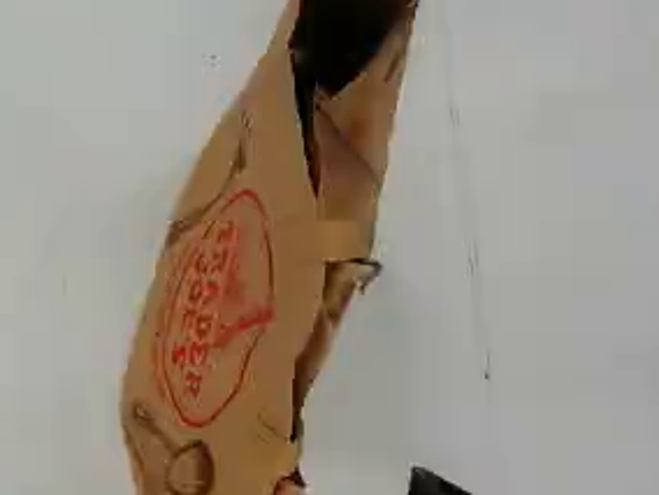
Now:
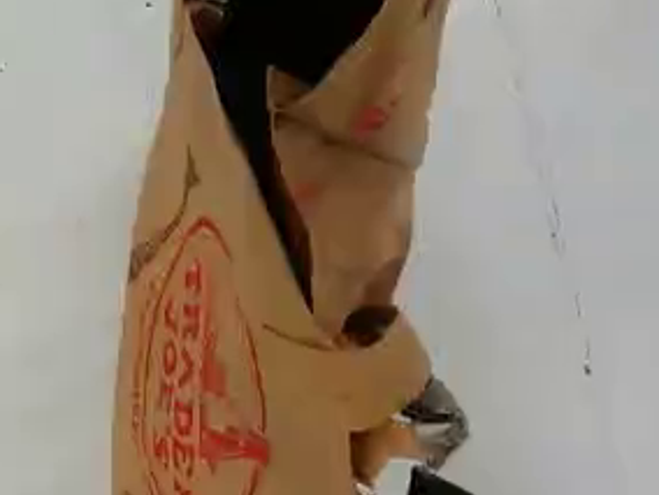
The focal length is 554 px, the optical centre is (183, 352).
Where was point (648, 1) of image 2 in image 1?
[553, 124]
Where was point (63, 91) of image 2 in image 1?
[141, 107]
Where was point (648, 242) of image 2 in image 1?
[537, 290]
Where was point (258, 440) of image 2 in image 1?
[264, 309]
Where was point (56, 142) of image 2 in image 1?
[128, 142]
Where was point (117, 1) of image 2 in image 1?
[193, 53]
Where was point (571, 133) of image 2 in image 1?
[492, 204]
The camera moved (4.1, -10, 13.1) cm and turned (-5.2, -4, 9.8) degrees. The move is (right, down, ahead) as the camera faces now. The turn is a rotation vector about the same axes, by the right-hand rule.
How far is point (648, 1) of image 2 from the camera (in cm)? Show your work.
Same point in image 1: (553, 124)
Lens distortion: too large to triangulate
Depth ≈ 37.4 cm
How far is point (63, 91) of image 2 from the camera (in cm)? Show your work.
Same point in image 1: (141, 107)
Lens distortion: small
Corrected for the turn = (141, 107) rotated by (5.2, 4, -9.8) degrees = (131, 54)
Disparity in x = 131 - 63 = 68 px
Pixels from centre = 131 - 183 = -52 px
Depth = (focal length × move right - pixels from centre × move ahead) / disparity = (554 × 4.1 - (-52) × 13.1) / 68 = (2271.4 - (-681.2)) / 68 = 2952.6 / 68 = 43.4 cm
